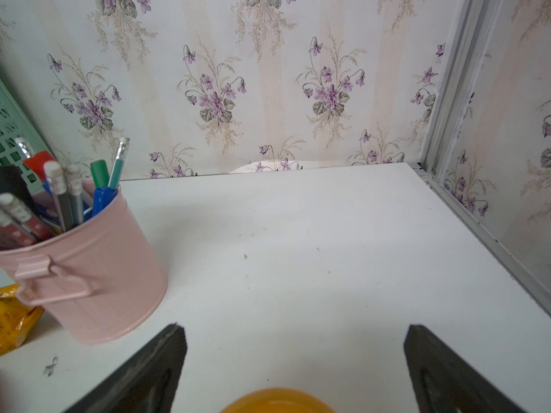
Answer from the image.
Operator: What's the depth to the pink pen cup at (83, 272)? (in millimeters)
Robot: 185 millimeters
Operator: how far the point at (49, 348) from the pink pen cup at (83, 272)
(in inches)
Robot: 4.3 inches
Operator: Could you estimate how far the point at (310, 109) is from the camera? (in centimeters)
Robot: 43.7 centimeters
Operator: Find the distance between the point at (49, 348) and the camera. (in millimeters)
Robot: 228 millimeters
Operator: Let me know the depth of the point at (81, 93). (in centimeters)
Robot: 44.2 centimeters
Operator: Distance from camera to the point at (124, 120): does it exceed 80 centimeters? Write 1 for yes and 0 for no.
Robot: 0
